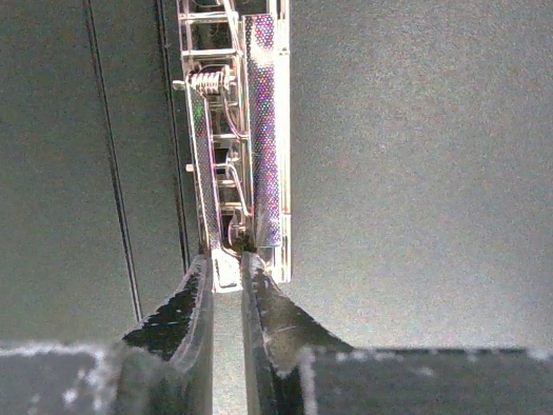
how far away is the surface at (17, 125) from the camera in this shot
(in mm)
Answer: 134
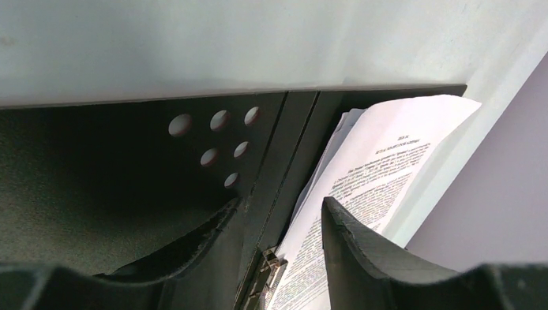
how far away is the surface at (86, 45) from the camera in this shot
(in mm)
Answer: 74
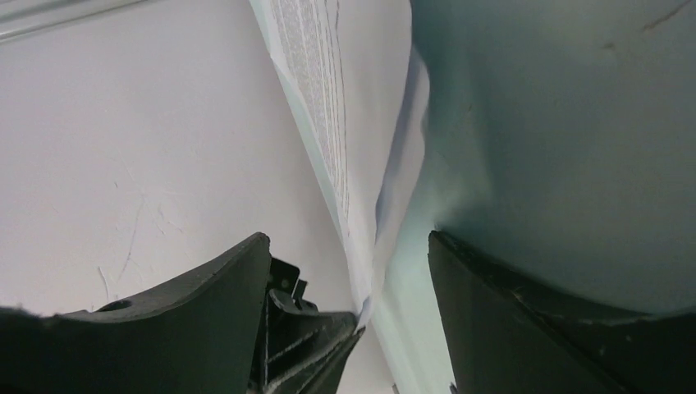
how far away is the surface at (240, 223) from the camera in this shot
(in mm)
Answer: 526
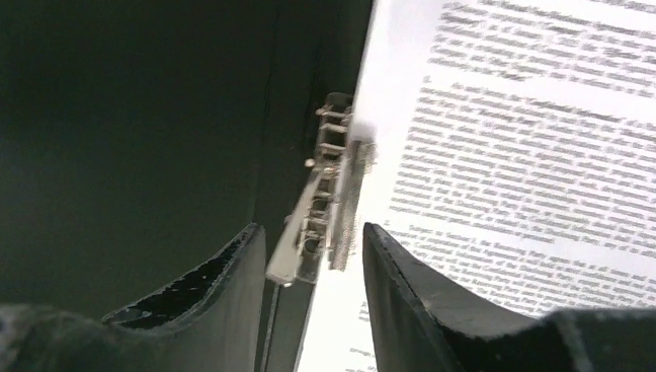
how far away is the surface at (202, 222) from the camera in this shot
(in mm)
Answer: 225
